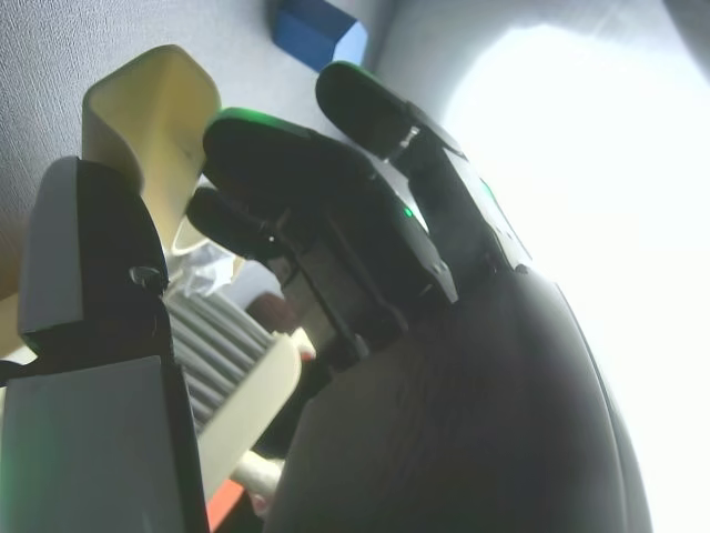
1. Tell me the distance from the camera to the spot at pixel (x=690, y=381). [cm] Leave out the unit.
34
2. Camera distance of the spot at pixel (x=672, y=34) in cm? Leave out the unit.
19
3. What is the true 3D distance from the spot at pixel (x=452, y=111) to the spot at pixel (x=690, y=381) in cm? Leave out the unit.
33
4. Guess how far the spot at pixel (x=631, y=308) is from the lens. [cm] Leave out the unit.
32
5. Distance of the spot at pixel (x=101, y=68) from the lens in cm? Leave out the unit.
12
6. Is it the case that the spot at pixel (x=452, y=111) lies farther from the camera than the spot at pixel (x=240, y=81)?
yes
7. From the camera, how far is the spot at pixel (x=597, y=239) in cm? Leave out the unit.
30
